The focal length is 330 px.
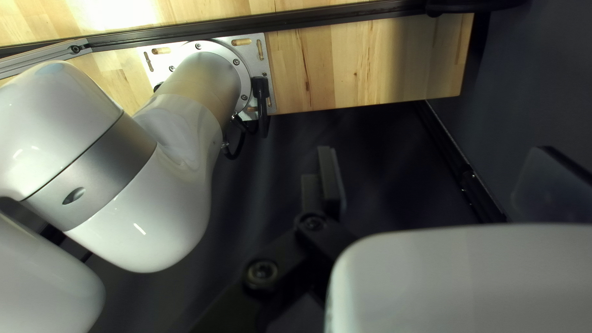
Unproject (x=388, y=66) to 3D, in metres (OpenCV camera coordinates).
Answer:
(0.140, -0.146, 0.483)

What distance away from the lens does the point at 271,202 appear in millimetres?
698

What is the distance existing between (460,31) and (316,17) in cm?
19.9

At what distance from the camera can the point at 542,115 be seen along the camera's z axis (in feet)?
1.432

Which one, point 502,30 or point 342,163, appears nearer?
point 502,30

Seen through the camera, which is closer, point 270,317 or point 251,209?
point 270,317

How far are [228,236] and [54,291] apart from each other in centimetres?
41.9

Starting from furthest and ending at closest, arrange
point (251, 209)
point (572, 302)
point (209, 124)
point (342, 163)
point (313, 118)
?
point (313, 118) → point (342, 163) → point (251, 209) → point (209, 124) → point (572, 302)

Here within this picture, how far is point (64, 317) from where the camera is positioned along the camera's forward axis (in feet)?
0.773

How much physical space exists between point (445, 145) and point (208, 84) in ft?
1.831

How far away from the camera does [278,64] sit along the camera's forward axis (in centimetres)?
48.2

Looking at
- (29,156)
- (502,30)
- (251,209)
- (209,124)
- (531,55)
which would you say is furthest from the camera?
(251,209)

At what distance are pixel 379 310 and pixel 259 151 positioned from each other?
780mm

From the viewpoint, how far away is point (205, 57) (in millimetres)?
428

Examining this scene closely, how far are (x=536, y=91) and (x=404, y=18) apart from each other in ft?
0.676

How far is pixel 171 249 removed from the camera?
0.900 feet

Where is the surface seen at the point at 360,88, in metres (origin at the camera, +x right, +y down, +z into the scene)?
(0.104, -0.118, 0.507)

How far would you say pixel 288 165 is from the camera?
0.779 m

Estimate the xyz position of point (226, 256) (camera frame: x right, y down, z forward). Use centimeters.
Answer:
(-12.6, 17.1, 61.2)

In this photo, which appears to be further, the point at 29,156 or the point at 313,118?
the point at 313,118

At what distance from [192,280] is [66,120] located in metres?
0.440

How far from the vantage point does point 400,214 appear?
628 millimetres

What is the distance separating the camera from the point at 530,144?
466 mm
